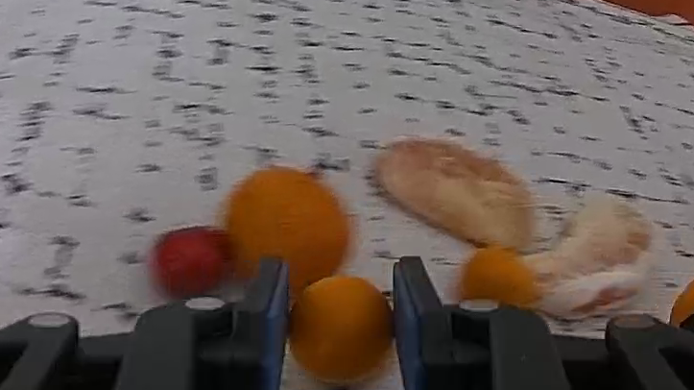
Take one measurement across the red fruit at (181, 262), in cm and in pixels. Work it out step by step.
Physical span ≈ 2.3 cm
Edge pixels: (151, 262), (229, 262)
Span in the image = 229 - 151 = 78 px
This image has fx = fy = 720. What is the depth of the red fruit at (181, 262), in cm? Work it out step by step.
Depth = focal length · physical span / span in the image = 720 · 2.3 / 78 = 21.2 cm
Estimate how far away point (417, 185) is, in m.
0.28
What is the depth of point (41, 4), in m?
0.32
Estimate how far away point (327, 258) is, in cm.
21.0
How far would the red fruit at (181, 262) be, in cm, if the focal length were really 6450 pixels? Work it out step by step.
Depth = focal length · physical span / span in the image = 6450 · 2.3 / 78 = 190.2 cm
